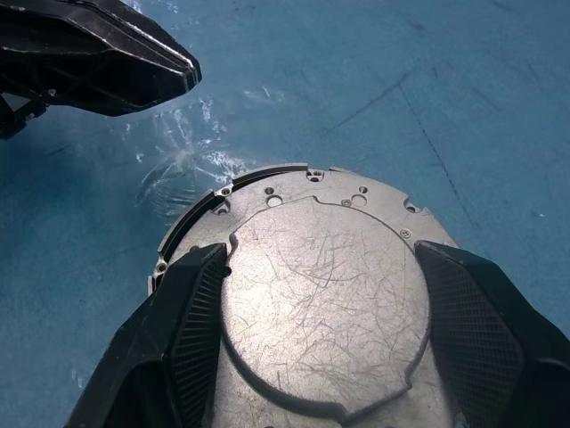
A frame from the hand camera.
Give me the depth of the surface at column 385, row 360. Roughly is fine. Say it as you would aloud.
Eight centimetres.
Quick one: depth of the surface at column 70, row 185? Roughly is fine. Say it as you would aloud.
Seventeen centimetres.
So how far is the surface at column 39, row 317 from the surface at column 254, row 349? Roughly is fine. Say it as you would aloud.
Ten centimetres.
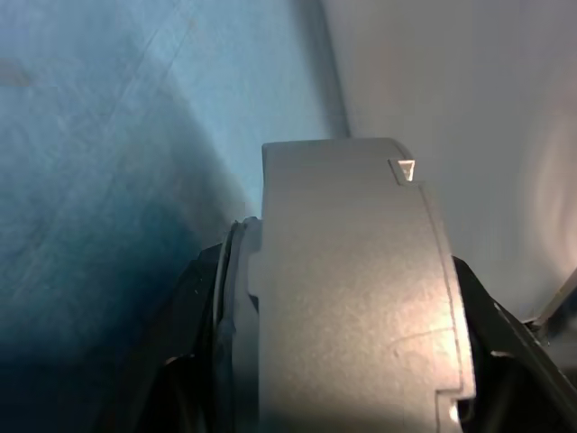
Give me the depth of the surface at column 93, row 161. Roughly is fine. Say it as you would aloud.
Eight centimetres.
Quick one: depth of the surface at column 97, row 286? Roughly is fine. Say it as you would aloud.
Eight centimetres.
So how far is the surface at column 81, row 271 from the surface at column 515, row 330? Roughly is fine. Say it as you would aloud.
Nine centimetres.
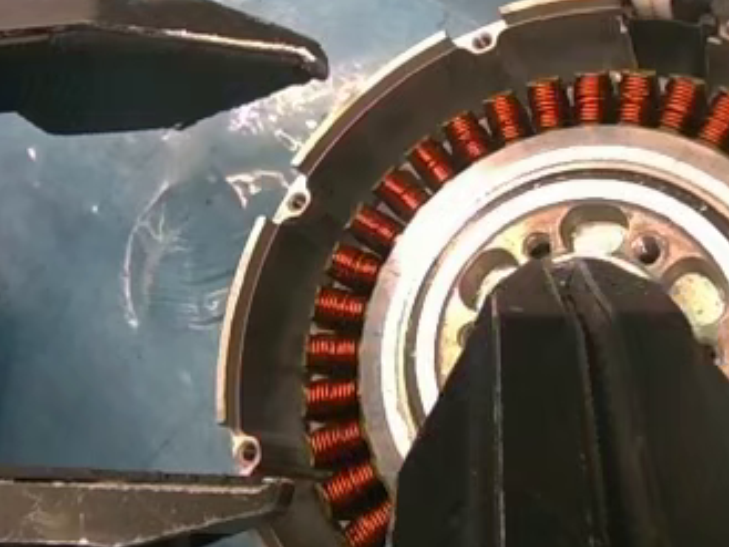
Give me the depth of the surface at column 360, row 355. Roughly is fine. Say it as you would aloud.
Thirteen centimetres.
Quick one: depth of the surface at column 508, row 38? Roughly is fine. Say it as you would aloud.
Thirteen centimetres.
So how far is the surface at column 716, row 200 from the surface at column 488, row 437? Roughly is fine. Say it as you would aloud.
Six centimetres.
